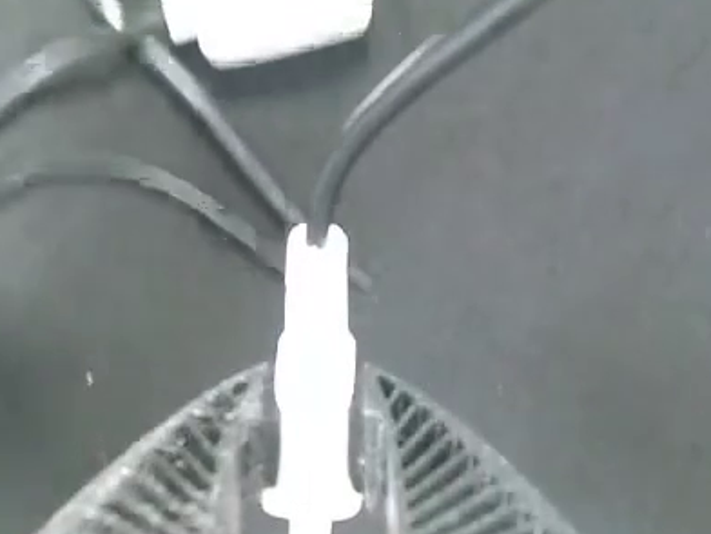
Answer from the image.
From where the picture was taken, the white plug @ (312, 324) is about 5 in away.
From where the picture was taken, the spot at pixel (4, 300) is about 10 in away.
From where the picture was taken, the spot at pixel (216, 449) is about 4 in away.
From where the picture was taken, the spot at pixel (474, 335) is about 10 in away.
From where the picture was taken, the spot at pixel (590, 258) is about 10 in away.
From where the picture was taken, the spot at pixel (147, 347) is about 10 in away.
